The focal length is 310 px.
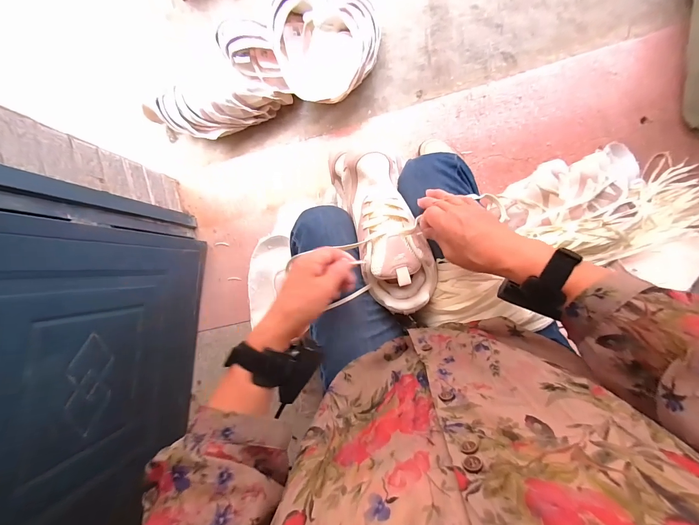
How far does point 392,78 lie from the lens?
941 millimetres

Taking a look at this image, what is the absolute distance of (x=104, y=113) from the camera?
36.38 inches

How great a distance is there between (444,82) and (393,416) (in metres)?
0.948

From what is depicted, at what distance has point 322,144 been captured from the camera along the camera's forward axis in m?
0.917

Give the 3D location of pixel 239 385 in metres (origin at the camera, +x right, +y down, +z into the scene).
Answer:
(-0.105, 0.117, 0.295)

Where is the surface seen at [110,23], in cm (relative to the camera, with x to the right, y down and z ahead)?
(-76.3, -76.5, 98.8)

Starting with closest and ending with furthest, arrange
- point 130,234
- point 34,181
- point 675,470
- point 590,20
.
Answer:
point 675,470
point 34,181
point 130,234
point 590,20

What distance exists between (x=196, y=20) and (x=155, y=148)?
0.524 meters

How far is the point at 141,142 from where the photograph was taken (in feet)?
3.320

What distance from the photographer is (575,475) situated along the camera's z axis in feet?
0.534

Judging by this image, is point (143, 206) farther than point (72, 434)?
Yes

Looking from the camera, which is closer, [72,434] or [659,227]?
[72,434]

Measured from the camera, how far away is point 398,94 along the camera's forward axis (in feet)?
3.062

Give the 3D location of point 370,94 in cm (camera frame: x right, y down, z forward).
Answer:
(6.3, -51.5, 94.7)

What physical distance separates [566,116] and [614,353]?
0.842 meters

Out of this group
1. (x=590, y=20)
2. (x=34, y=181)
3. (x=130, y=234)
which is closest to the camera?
(x=34, y=181)

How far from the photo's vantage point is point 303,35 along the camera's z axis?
864 mm

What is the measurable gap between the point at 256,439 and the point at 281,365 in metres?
0.069

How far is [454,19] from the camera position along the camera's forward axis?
917 mm

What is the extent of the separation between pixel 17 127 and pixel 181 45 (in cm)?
49.8

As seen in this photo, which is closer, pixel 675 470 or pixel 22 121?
pixel 675 470

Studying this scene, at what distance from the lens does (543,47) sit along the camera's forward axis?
875 mm

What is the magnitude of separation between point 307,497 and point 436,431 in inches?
4.14
